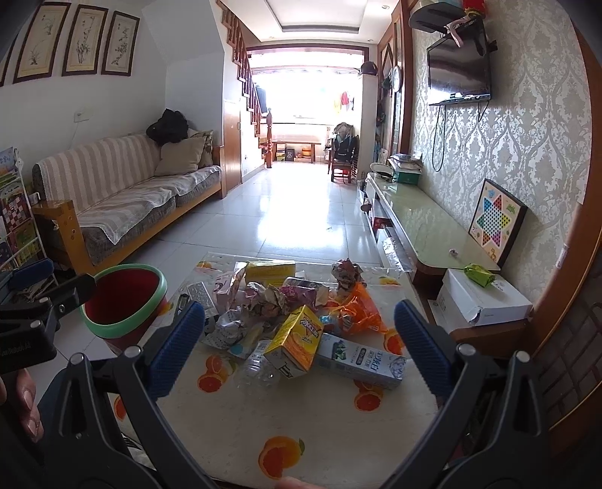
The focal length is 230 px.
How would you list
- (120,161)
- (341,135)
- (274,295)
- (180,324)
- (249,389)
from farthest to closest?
1. (341,135)
2. (120,161)
3. (274,295)
4. (249,389)
5. (180,324)

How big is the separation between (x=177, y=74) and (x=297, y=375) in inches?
120.96

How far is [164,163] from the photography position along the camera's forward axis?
192.7 centimetres

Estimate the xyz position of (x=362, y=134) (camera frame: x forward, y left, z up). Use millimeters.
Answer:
(2984, -890, 1438)

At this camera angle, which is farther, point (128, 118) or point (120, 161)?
point (128, 118)

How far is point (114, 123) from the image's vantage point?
145.8 centimetres

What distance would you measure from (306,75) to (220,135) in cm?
247.5

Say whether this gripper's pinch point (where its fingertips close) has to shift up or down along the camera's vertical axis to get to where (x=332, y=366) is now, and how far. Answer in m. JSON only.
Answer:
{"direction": "down", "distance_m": 0.167}

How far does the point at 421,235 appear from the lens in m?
0.905

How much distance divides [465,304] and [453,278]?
12.0cm

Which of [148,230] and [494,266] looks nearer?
[494,266]

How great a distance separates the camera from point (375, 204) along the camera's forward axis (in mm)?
1558

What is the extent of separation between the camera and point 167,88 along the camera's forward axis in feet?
6.734

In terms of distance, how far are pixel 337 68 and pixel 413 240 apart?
376.7cm

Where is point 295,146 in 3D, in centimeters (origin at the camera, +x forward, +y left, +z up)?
(483.1, 7.7, 197.0)

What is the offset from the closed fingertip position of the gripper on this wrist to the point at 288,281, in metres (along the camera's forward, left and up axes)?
(0.348, 0.024, -0.059)

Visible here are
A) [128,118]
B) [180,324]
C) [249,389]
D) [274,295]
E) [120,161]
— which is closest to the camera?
[180,324]

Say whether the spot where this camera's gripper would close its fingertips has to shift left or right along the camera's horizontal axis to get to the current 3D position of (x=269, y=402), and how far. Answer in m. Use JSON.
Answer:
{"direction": "left", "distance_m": 0.046}

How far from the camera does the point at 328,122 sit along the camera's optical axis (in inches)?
160.47

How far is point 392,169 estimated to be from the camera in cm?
191.2

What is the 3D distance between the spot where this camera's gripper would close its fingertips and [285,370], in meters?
0.207

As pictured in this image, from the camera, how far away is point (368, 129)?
9.639 ft

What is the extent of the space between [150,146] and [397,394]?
2473mm

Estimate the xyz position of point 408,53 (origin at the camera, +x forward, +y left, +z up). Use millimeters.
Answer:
(1515, -1042, 1753)

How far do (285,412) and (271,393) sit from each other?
3.9 centimetres

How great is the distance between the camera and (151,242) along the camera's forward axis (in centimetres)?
153.0

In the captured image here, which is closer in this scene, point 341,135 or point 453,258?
point 453,258
